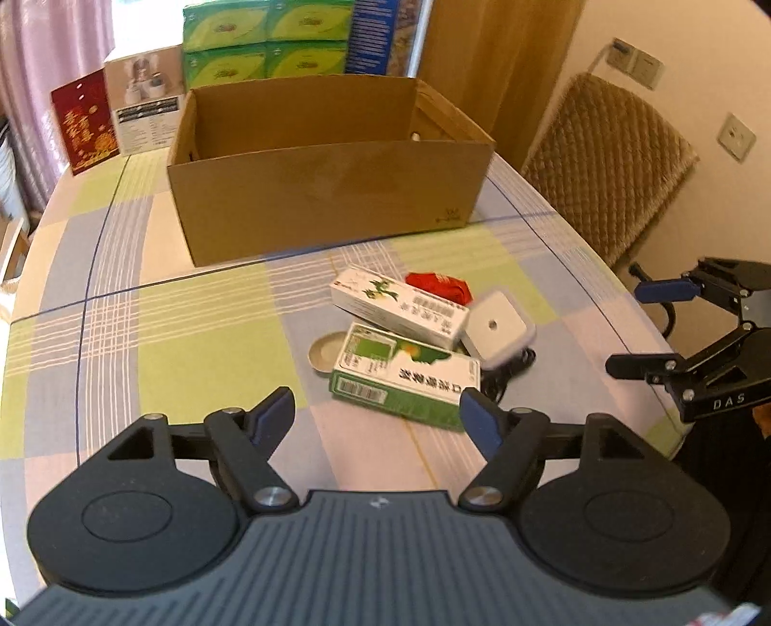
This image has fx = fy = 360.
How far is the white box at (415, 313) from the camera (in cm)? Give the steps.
True size ≈ 12.6 cm
Edge pixels: (333, 281), (461, 332)
Size in pixels = √((461 − 333)² + (332 − 281)²) = 138 px
Depth = focal length × true size ÷ size in pixels = 360 × 12.6 ÷ 138 = 32.9 cm
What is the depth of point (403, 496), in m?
0.06
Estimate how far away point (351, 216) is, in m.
0.37
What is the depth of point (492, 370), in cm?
30.6
